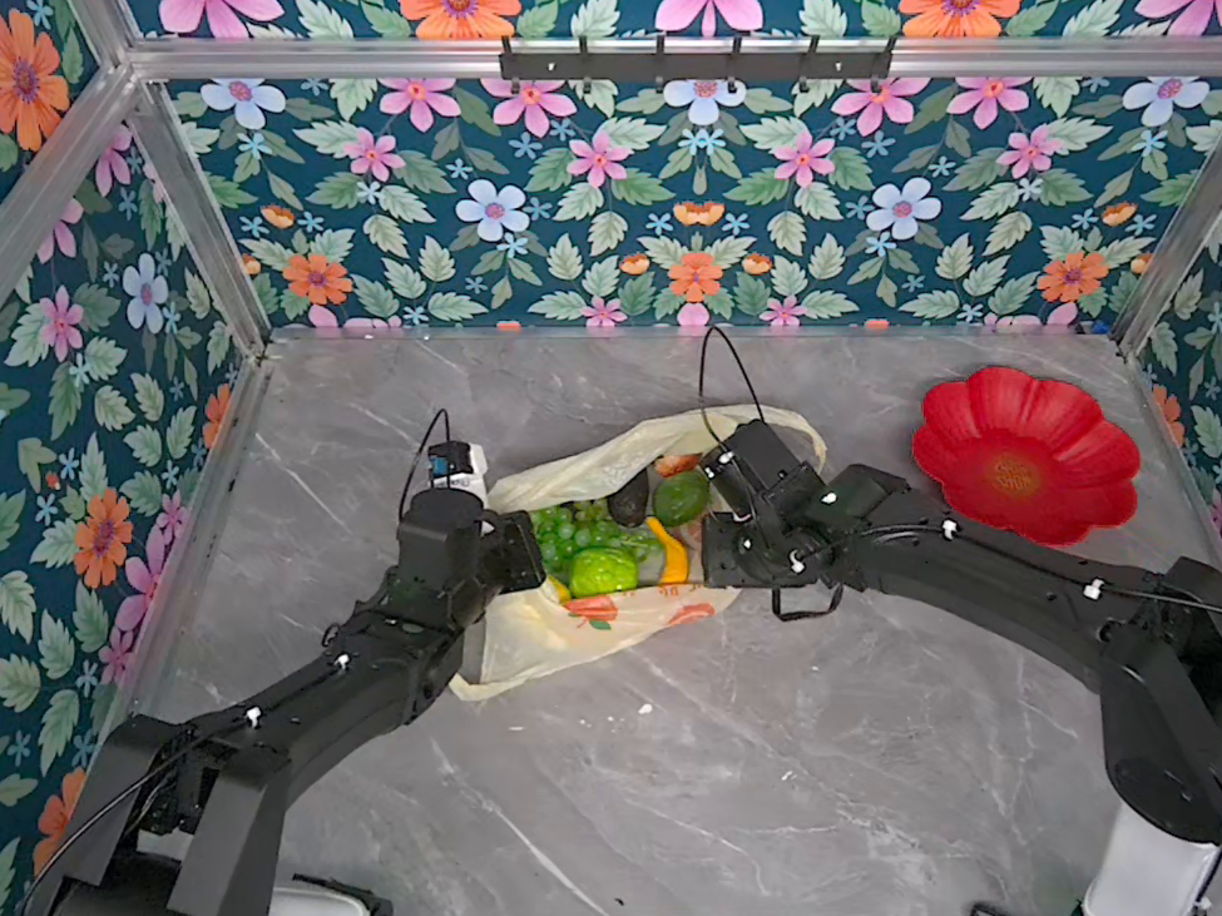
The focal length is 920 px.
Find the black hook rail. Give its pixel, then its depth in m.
(661, 65), 0.944 m
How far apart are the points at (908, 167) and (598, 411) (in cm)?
47.4
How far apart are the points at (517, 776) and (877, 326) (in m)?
0.754
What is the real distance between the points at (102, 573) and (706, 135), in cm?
80.2
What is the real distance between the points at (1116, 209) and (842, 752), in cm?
73.6
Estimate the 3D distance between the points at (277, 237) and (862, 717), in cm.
88.7
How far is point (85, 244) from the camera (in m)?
0.926
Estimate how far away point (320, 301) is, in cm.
123.1
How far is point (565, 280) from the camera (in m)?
1.199
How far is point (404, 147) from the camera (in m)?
1.049
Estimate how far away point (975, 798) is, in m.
0.856
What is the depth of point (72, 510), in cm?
90.4
